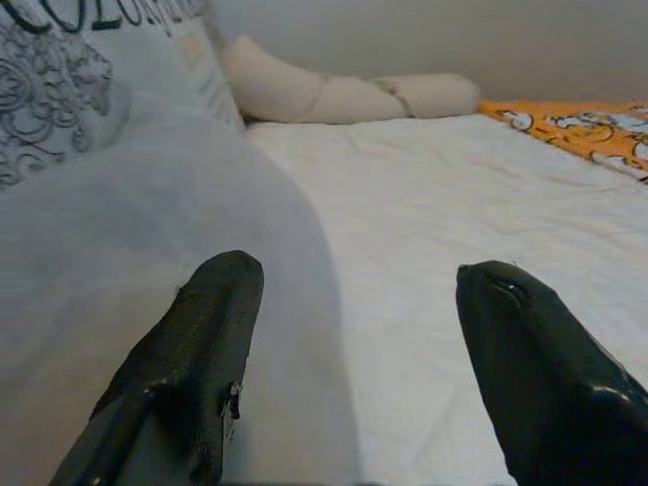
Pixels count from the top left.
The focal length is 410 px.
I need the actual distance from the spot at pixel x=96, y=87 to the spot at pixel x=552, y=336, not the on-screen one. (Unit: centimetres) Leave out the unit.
33.8

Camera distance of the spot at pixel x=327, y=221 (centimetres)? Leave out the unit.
59.5

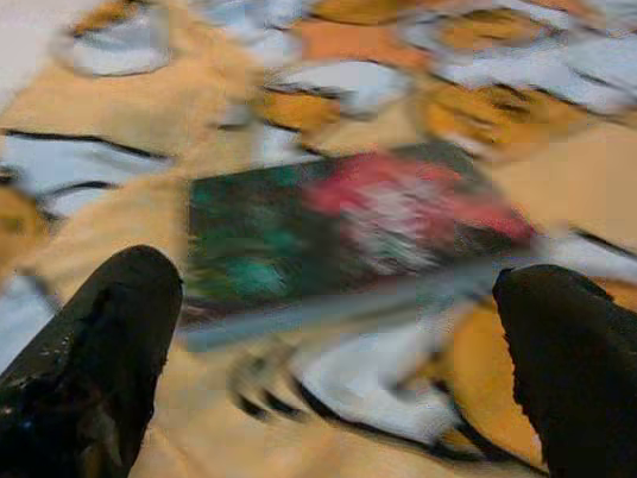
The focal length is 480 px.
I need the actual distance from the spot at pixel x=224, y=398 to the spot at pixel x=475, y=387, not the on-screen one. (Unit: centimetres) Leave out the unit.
11.6

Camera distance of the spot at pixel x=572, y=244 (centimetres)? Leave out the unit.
26.3

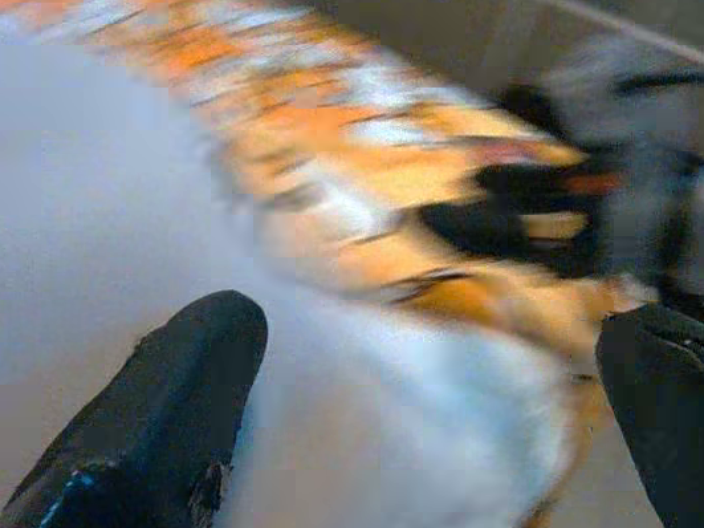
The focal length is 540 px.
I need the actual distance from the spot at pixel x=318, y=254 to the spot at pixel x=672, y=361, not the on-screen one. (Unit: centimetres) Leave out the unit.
34.1

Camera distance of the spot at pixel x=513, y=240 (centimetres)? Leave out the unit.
23.9

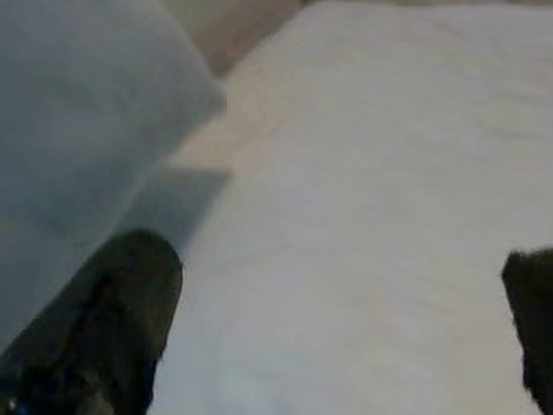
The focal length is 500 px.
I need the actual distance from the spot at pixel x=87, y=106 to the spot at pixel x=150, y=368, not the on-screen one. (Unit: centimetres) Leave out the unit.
24.5

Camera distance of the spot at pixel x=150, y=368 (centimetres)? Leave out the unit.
8.5

